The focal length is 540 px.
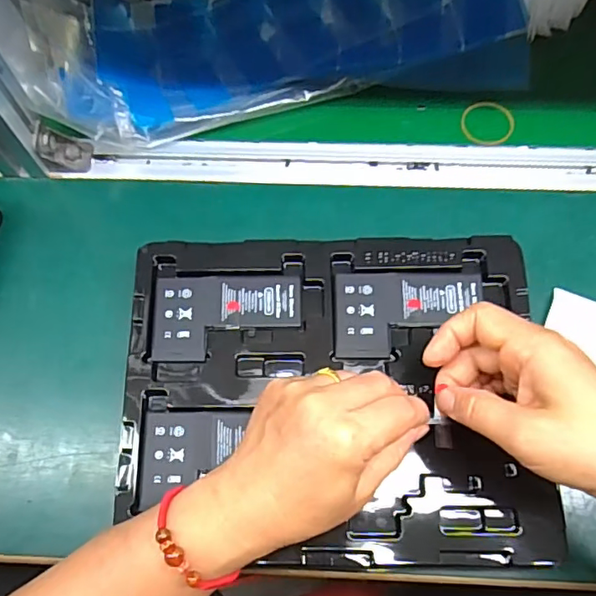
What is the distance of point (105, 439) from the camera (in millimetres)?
381

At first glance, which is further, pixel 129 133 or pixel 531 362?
pixel 129 133

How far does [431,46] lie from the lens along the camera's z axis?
1.594 feet

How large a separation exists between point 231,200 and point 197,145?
0.059 meters

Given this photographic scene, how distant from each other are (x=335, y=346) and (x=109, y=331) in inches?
7.05

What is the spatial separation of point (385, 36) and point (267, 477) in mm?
399

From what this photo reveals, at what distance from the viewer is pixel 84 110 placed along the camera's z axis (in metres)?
0.428

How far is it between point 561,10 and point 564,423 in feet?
1.361

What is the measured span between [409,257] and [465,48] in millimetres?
217

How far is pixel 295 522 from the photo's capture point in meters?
0.265

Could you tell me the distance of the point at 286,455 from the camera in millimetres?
268

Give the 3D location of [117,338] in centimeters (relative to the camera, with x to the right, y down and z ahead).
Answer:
(-14.2, 3.2, 41.2)

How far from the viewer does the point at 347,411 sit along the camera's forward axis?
10.57 inches

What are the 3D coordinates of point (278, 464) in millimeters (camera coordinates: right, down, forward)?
(-10, 85, 270)

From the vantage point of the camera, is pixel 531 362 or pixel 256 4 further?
pixel 256 4

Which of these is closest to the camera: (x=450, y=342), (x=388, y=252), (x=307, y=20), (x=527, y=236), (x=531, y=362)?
(x=531, y=362)

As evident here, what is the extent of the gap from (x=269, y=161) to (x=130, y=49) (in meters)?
0.153

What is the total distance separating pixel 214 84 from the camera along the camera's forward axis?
47.5 cm

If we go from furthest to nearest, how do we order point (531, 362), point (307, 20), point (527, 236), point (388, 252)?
point (307, 20) > point (527, 236) > point (388, 252) > point (531, 362)

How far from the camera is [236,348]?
1.209 ft

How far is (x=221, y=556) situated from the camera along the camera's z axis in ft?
0.875

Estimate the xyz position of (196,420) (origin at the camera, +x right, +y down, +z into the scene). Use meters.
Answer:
(-0.068, 0.082, 0.350)

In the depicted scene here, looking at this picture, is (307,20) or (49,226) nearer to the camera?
(49,226)
